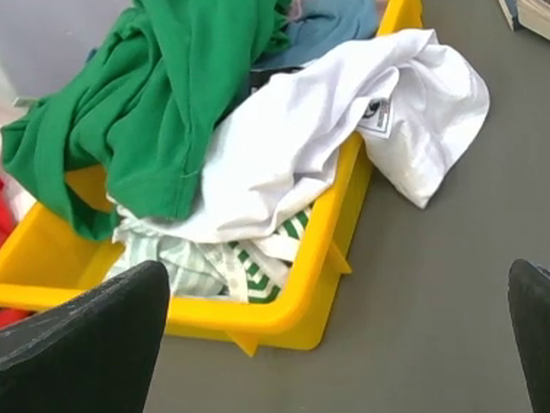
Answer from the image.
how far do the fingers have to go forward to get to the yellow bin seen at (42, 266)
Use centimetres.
14.4
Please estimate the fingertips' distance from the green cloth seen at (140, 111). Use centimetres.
24.7
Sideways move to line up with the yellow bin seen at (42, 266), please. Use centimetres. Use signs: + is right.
-21.9
